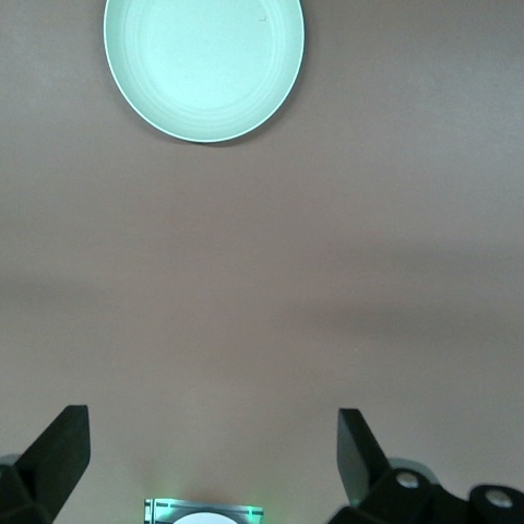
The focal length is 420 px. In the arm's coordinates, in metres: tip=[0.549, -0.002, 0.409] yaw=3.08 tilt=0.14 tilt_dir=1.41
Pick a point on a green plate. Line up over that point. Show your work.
Green plate: pixel (204, 66)
Where the gripper would land: (237, 230)
Error right in the image ≈ -0.035 m
Error up in the image ≈ 0.200 m
Image right, in the arm's axes = (cos(yaw), sin(yaw)) = (cos(3.08), sin(3.08)) = (-0.998, 0.062)
Image up, in the arm's axes = (-sin(yaw), cos(yaw)) = (-0.062, -0.998)
Move = error right × image right + error up × image up = -0.035 × (-0.998, 0.062) + 0.200 × (-0.062, -0.998) = (0.023, -0.202) m
Goal = tip + move = (0.549, -0.002) + (0.023, -0.202) = (0.572, -0.204) m
Distance to move = √(0.023² + (-0.202)²) = 0.203 m
Already lined up (within 0.02 m)? 0.203 ≥ 0.02, so no
